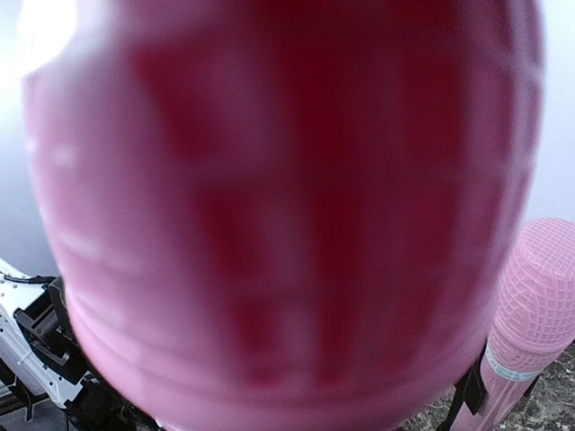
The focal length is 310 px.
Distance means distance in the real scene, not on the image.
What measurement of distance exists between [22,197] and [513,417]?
912 millimetres

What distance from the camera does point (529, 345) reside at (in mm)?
83

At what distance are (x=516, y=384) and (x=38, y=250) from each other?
0.70 m

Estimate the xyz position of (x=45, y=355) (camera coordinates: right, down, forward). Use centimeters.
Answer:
(-20.9, 12.4, 20.0)

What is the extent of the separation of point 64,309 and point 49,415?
0.60 metres

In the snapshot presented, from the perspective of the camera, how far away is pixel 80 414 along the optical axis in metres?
0.34

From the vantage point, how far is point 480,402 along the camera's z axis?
0.12 metres

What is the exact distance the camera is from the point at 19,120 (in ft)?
1.32

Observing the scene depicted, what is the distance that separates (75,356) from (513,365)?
11.99 inches

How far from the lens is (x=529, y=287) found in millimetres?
82

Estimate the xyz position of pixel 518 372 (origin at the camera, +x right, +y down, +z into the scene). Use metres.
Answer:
(0.105, 0.068, 0.094)

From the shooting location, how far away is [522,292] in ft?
0.28

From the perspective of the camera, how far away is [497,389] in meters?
0.11

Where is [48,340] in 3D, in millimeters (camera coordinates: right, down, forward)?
(-202, 109, 201)

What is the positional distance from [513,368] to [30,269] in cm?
71.9

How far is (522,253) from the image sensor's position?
0.09 m

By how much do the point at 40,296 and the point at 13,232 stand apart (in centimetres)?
35.5

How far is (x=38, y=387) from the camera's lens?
520mm
